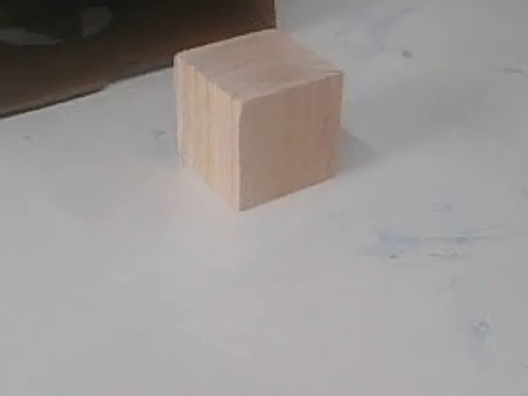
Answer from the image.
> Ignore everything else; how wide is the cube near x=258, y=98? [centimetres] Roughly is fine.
Just about 8 centimetres.
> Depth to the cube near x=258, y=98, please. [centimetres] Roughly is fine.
It's 41 centimetres away.
